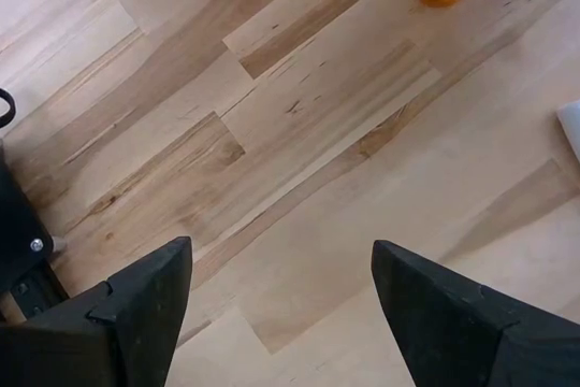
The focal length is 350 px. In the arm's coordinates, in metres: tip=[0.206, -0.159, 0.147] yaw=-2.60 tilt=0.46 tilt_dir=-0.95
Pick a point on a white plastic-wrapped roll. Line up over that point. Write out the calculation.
White plastic-wrapped roll: pixel (579, 112)
Going straight down, the gripper lands at: (278, 244)
Error right in the image ≈ 0.204 m
Error up in the image ≈ 0.089 m
Image right, in the arm's axes = (cos(yaw), sin(yaw)) = (cos(-2.60), sin(-2.60)) = (-0.857, -0.516)
Image up, in the arm's axes = (-sin(yaw), cos(yaw)) = (0.516, -0.857)
Move = error right × image right + error up × image up = 0.204 × (-0.857, -0.516) + 0.089 × (0.516, -0.857) = (-0.129, -0.182) m
New position = tip + move = (0.206, -0.159) + (-0.129, -0.182) = (0.077, -0.341) m
Distance to move = √((-0.129)² + (-0.182)²) = 0.223 m
Already lined up (within 0.02 m)? 0.223 ≥ 0.02, so no
